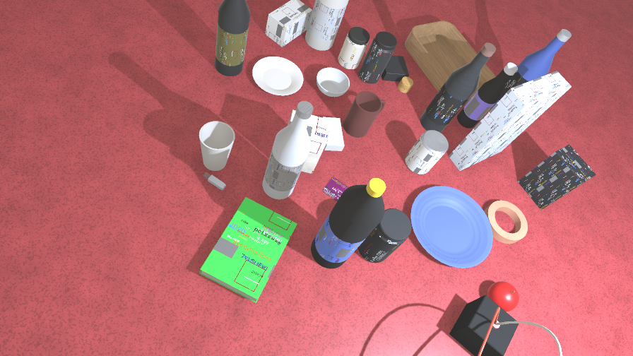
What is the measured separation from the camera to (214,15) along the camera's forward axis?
1.302m

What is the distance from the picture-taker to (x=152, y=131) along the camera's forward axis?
1.058 m

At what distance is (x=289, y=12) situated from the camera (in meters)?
1.274

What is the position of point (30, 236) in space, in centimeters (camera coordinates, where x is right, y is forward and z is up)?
(-56.6, 87.3, -11.5)

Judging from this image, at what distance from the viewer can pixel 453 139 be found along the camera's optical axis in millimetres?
1286

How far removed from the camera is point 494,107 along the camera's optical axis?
1060mm

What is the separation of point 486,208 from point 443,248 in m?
0.201

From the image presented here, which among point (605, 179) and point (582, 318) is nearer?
point (582, 318)

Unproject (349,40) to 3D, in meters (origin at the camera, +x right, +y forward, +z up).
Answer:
(0.093, 1.245, 0.388)

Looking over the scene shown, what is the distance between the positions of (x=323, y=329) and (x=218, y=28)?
74.9cm

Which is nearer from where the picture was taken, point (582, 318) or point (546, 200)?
point (582, 318)

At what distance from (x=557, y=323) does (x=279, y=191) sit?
0.742 meters

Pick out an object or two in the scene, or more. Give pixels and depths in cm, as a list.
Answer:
- bottle (349, 223): 80.3 cm
- jar (386, 236): 91.2 cm
- plate (277, 75): 123.8 cm

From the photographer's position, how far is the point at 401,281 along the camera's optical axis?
1.020 metres

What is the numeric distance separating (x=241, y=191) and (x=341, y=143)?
0.292 m

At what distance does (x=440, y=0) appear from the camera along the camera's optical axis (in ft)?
5.326

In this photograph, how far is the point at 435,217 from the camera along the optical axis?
3.701 feet

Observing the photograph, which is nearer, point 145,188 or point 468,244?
point 145,188
